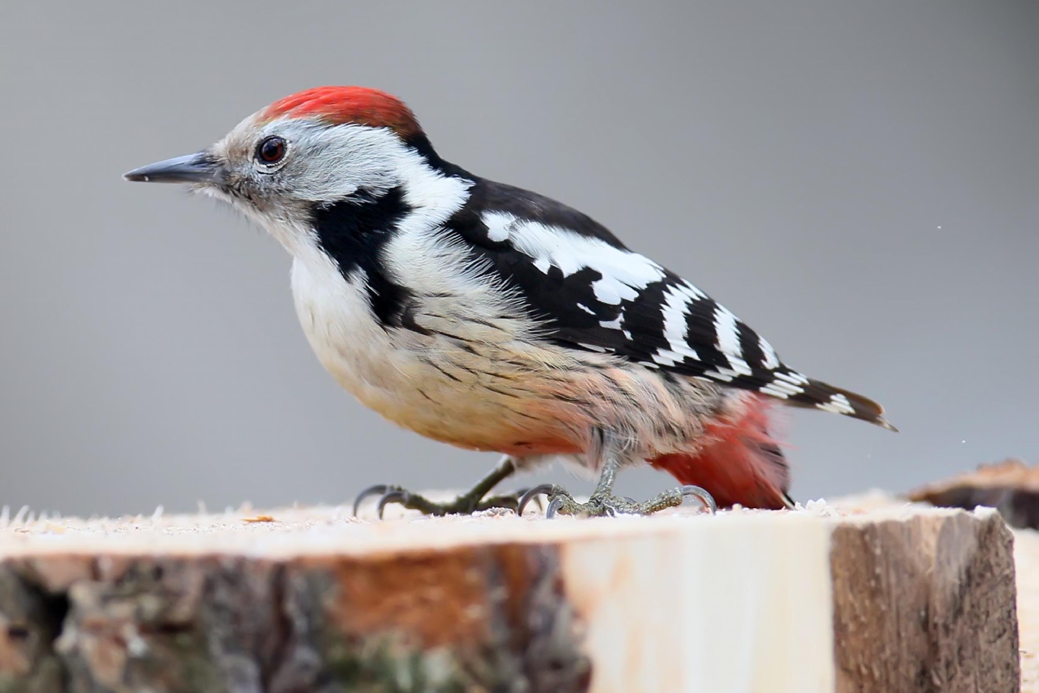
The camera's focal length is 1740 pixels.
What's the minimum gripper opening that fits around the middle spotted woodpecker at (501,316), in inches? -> 3.1 in
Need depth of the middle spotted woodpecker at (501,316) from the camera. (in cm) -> 37.8 cm
